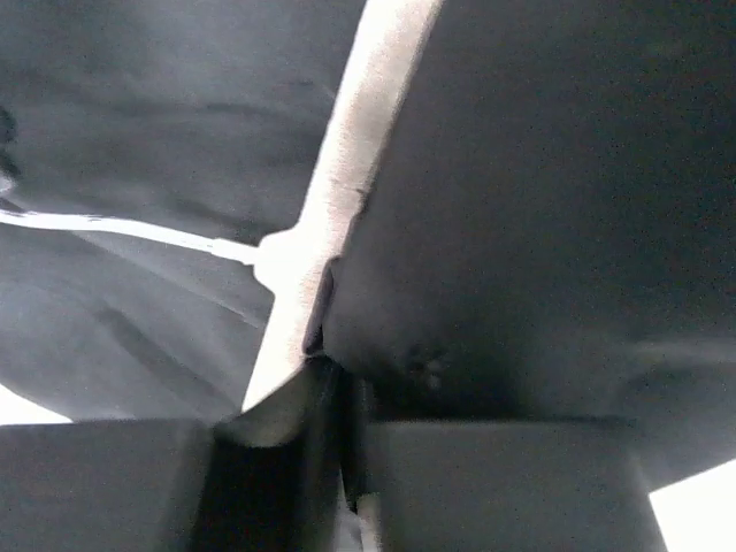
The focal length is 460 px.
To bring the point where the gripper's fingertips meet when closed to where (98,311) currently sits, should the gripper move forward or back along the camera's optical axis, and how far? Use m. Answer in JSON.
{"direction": "forward", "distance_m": 0.027}

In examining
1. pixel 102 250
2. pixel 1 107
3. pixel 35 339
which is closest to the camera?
pixel 1 107

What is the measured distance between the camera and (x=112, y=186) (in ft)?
0.457

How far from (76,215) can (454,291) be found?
0.126 meters

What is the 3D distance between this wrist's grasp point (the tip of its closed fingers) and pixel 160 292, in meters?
0.070

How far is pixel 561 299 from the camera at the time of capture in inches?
4.10

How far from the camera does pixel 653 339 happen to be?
102 millimetres

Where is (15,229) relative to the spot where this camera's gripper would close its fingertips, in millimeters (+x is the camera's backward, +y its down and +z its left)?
(-9, -37, 120)

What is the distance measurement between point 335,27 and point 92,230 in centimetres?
10.5

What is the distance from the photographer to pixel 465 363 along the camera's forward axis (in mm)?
109

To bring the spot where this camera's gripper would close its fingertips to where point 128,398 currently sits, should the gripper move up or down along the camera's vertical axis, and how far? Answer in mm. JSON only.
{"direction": "down", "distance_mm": 30}

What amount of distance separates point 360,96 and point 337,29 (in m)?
0.015

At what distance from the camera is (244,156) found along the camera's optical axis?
0.121m

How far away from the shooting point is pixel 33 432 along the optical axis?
0.113 ft

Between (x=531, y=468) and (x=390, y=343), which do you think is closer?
(x=531, y=468)

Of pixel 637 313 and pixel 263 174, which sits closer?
pixel 637 313

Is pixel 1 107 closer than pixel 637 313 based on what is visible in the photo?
No

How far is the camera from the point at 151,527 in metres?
0.037

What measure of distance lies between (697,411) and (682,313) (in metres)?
0.026

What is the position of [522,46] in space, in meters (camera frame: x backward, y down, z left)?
(-0.089, -0.046, -0.030)

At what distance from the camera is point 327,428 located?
9.1 cm

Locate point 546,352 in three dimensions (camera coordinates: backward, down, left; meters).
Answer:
(-0.107, 0.017, -0.042)

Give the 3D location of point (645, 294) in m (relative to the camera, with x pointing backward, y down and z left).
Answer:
(-0.099, 0.003, -0.061)

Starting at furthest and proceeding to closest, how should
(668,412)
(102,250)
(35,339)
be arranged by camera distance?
(35,339), (102,250), (668,412)

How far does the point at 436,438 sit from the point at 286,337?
3.49 inches

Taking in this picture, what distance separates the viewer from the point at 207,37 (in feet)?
0.354

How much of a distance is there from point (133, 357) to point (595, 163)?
17.3 centimetres
